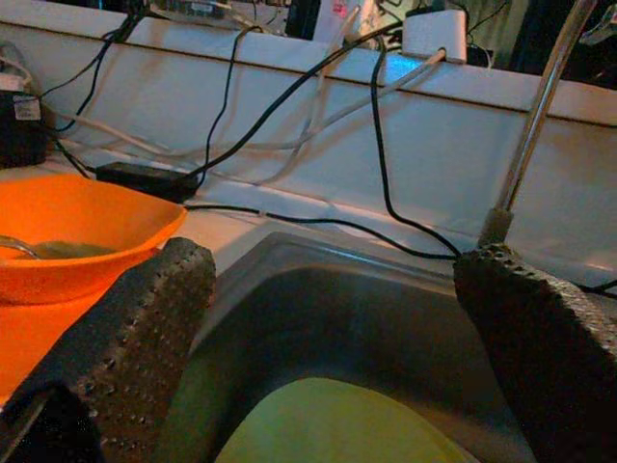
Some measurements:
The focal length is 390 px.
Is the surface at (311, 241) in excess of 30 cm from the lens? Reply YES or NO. YES
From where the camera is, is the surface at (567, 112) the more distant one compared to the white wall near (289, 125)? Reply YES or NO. NO
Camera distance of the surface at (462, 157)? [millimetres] 476
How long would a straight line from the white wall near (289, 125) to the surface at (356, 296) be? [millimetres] 242
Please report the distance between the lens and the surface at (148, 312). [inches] 2.6
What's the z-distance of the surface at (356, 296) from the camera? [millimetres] 468
